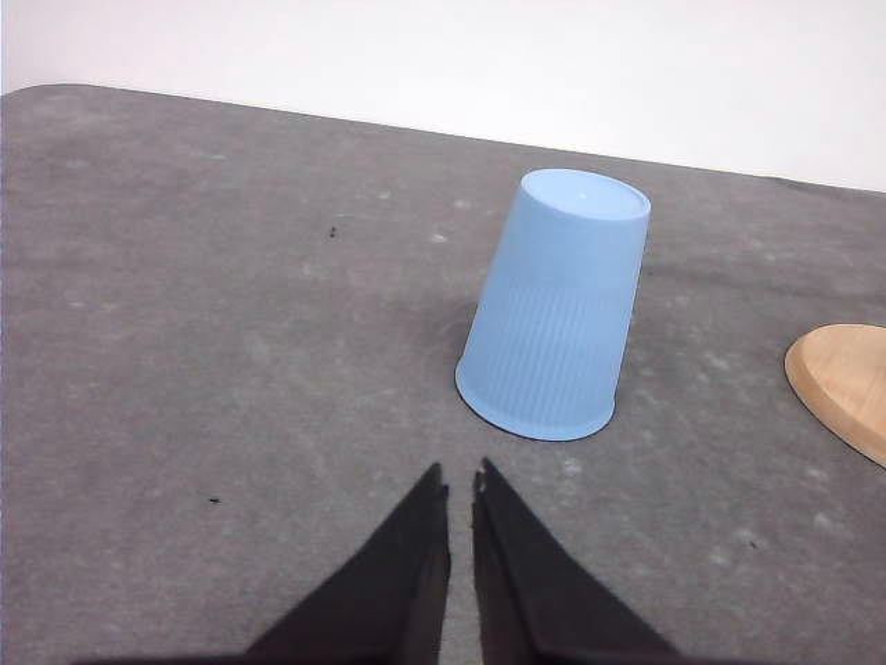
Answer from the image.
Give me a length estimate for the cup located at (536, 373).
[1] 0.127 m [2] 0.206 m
[1] 0.127 m
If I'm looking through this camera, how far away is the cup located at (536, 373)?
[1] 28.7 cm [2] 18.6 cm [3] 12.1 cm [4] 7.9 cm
[1] 28.7 cm
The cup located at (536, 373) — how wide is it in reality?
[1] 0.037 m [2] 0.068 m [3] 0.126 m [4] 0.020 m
[2] 0.068 m
